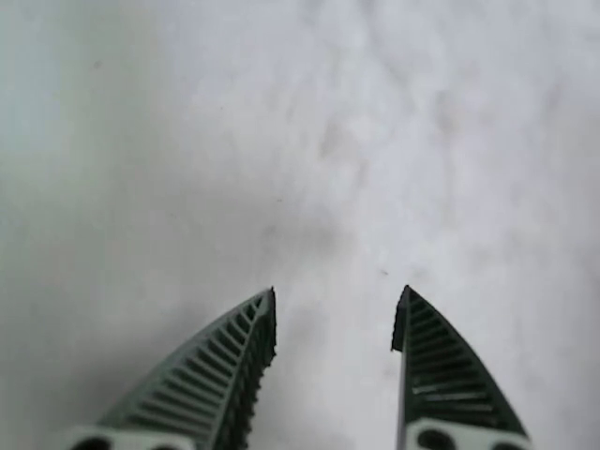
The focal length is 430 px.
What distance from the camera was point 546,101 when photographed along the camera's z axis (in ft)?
0.434

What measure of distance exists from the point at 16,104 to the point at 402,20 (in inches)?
5.26

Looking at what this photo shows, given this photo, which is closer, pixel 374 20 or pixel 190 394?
pixel 190 394

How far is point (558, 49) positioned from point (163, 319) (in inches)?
6.10

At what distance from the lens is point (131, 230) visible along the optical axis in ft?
0.487

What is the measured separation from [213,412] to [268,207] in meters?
0.074

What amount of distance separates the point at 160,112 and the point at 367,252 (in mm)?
84

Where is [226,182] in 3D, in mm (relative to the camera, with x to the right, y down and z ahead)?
(-22, -13, 144)

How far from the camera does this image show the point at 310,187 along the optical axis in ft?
0.463

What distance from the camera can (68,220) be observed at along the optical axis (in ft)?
0.495

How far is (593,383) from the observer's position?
0.140 m

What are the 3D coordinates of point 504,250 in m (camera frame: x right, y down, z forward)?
(0.069, 0.010, 0.138)

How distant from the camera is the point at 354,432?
5.83 inches

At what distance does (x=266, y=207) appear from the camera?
5.63 inches

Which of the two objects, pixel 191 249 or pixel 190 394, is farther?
pixel 191 249

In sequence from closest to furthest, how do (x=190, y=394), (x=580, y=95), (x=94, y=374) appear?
(x=190, y=394) < (x=580, y=95) < (x=94, y=374)

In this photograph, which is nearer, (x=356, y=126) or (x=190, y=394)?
(x=190, y=394)

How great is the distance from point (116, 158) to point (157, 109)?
0.022 metres

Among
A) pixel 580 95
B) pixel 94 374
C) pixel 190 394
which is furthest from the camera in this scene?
pixel 94 374

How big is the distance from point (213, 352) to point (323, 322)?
57mm

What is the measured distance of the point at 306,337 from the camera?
0.479 ft

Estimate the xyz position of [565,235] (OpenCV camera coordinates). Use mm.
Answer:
(87, 5, 136)

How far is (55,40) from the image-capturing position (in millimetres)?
146
